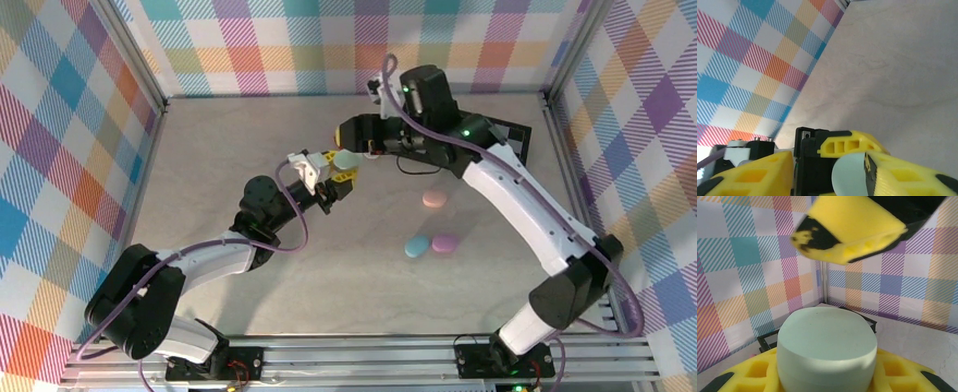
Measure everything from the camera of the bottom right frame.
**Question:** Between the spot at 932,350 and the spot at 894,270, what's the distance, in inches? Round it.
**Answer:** Around 13 inches.

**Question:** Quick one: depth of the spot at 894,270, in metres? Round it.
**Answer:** Around 0.66 metres.

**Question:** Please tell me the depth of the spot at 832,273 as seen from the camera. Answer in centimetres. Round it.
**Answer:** Around 84 centimetres.

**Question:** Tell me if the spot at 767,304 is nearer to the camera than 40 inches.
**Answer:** Yep.

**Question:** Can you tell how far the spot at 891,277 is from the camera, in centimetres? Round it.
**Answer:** Around 67 centimetres.

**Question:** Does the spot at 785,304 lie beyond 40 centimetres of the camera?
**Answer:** Yep.

